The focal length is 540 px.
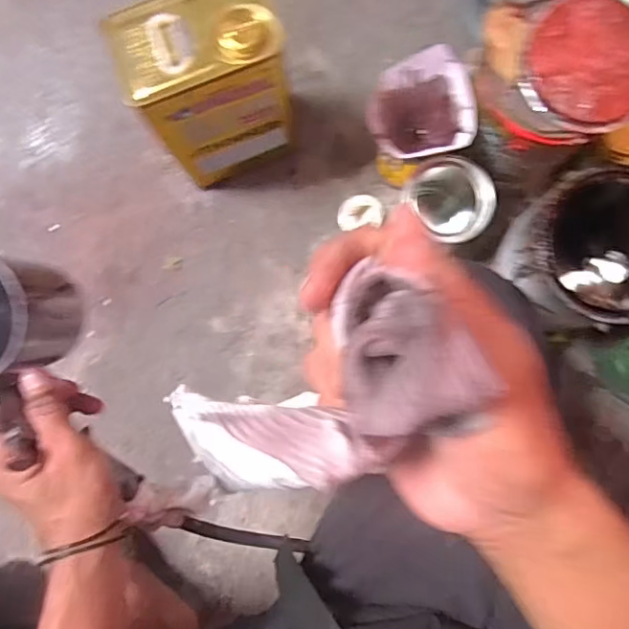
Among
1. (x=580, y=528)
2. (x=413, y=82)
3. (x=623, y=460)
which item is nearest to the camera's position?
(x=580, y=528)

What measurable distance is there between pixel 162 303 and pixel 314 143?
312mm

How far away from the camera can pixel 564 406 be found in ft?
2.43

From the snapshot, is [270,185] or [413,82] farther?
[270,185]

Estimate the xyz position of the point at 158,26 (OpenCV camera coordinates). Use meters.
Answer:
(-0.149, -0.276, 0.513)

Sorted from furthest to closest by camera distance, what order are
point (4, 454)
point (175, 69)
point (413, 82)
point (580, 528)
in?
point (413, 82) > point (175, 69) > point (4, 454) > point (580, 528)

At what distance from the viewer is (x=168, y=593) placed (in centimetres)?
68.1

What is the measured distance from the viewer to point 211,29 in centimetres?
51.8

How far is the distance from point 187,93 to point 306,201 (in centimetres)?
26.5

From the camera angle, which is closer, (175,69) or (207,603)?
(175,69)

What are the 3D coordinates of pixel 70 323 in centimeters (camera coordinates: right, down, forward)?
(-16.7, 0.6, 37.1)

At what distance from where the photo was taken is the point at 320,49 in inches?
29.67

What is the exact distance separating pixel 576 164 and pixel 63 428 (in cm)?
62.9

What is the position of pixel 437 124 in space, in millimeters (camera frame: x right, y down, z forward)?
(144, -223, 621)

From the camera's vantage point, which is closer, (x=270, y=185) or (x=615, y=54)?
(x=615, y=54)

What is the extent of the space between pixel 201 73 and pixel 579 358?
0.59 meters

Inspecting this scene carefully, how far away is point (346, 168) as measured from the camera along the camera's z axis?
75.3cm

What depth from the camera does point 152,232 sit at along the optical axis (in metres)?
0.76

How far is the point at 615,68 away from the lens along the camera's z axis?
52.0 centimetres

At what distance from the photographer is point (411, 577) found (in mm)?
407

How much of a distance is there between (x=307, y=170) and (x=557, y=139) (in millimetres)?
335

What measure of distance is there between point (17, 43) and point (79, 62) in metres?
0.10

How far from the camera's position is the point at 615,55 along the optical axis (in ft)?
1.71
